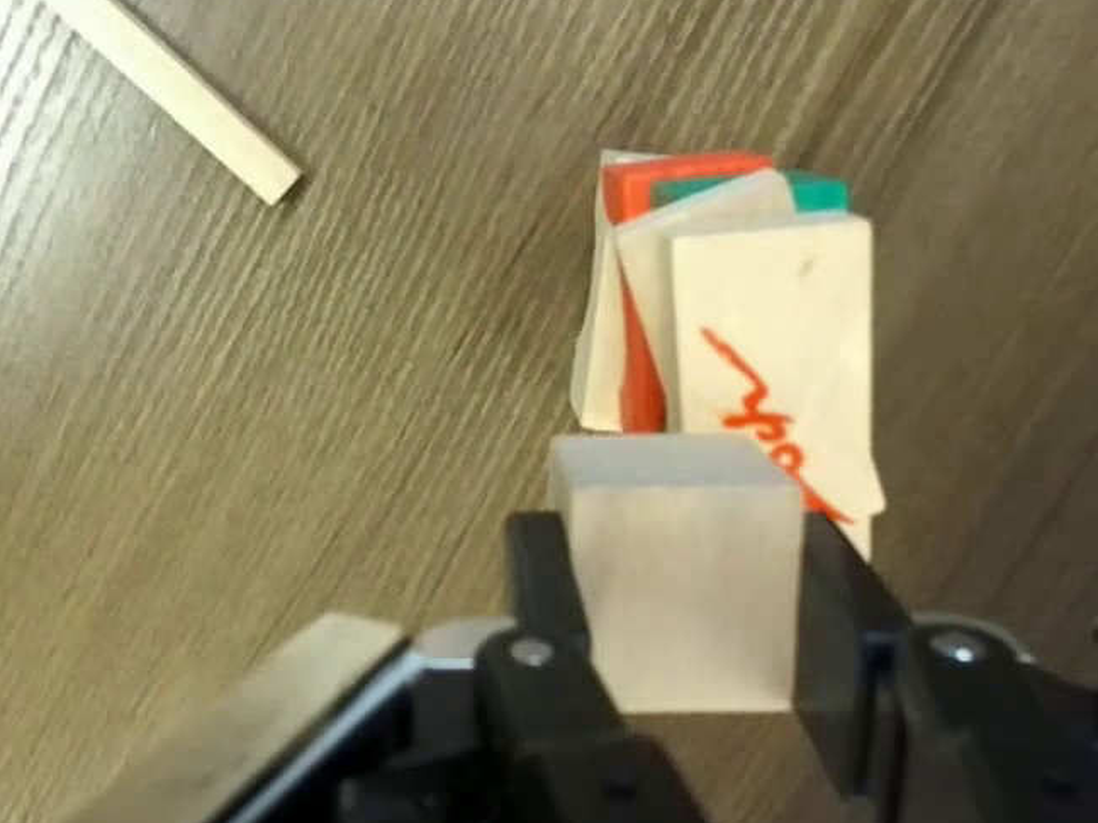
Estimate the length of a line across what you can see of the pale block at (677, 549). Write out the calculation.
Physical size ≈ 3.9 cm
Edges: (677, 435), (677, 711)
Size in pixels = 711 - 435 = 276 px
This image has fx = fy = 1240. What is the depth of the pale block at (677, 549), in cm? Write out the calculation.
Depth = focal length · physical size / size in pixels = 1240 · 3.9 / 276 = 17.5 cm
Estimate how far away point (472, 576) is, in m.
0.331
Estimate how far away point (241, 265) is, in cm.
30.4
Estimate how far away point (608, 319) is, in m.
0.281
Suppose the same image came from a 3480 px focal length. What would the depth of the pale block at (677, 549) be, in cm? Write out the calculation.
Depth = focal length · physical size / size in pixels = 3480 · 3.9 / 276 = 49.2 cm
